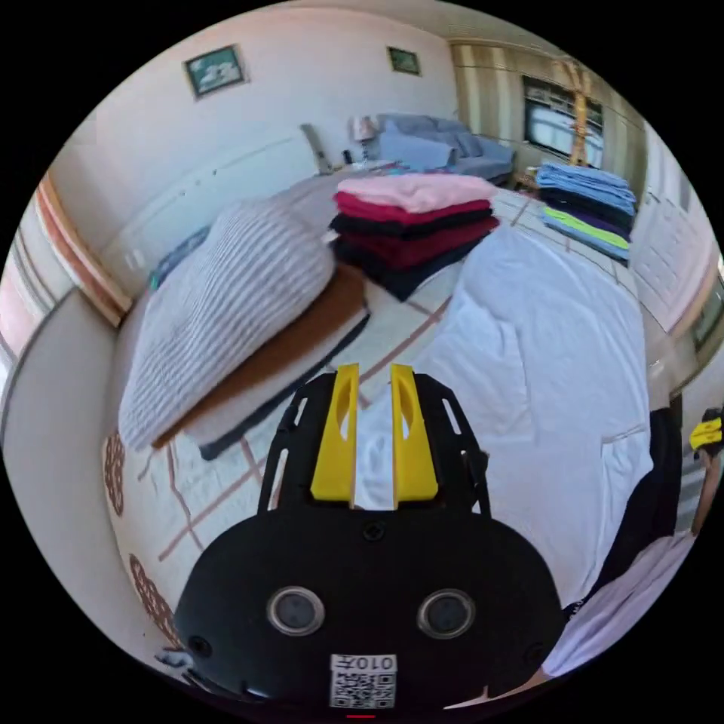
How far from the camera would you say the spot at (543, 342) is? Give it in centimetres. 27.3
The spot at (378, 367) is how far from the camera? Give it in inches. 12.5
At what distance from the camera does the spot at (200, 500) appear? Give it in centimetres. 25.6
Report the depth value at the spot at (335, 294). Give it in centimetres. 27.2
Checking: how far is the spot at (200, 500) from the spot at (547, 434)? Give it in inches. 21.4
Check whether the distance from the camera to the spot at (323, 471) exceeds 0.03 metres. Yes
